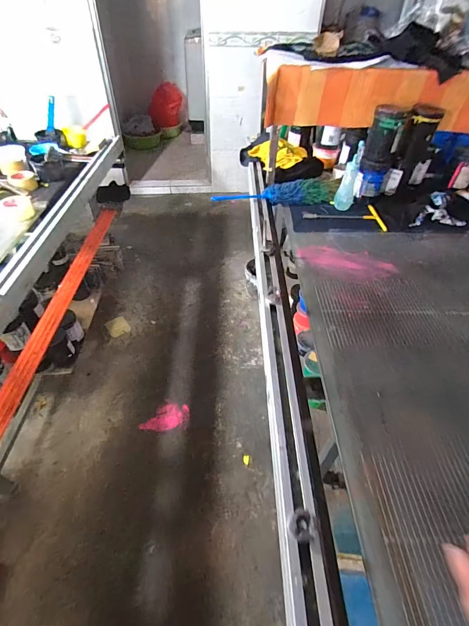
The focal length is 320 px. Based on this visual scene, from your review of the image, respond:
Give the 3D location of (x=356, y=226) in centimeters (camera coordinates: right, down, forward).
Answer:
(42.5, -30.2, 111.7)

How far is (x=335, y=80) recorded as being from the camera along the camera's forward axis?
1.04 metres

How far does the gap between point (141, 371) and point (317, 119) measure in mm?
1277

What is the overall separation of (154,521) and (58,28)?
258.6 cm

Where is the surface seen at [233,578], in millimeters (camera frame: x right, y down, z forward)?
(-2, 839, 1011)

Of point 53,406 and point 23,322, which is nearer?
point 23,322

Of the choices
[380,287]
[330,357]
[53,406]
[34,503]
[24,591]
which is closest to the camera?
[330,357]

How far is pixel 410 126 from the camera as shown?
107.4 cm

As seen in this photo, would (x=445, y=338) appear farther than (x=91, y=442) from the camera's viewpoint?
No

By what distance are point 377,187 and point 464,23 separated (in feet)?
2.05

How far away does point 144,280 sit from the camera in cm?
193.7

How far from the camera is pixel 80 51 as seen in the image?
192.8cm

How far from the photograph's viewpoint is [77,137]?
144.8 cm

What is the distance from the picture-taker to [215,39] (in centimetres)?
201.6

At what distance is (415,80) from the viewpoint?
1.06 meters

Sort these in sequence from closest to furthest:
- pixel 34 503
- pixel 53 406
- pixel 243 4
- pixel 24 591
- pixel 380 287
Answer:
pixel 380 287 → pixel 24 591 → pixel 34 503 → pixel 53 406 → pixel 243 4

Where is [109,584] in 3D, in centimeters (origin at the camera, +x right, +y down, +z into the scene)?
(-39.6, 85.5, 101.0)

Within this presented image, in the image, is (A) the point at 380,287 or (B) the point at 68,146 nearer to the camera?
(A) the point at 380,287

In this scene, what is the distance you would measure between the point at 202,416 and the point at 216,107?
2.09 m

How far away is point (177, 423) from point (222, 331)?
54.7cm

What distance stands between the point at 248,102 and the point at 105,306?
172.0 centimetres

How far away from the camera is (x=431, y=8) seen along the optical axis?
1143 mm

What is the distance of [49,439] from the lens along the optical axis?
127.4 cm
